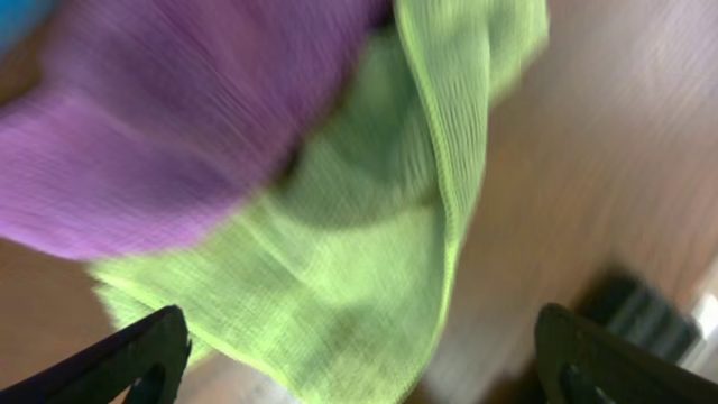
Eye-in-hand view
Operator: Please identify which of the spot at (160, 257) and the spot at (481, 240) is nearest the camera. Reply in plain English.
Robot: The spot at (160, 257) sits closer.
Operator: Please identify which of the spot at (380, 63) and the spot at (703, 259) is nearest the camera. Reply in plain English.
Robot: The spot at (380, 63) sits closer.
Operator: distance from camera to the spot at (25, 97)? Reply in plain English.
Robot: It's 16.2 cm away.
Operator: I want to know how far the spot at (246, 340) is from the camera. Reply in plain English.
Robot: 18.9 cm from the camera.
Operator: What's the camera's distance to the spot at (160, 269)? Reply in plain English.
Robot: Roughly 18.1 cm from the viewpoint.
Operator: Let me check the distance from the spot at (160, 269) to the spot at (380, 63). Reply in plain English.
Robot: About 14.9 cm, straight-line.
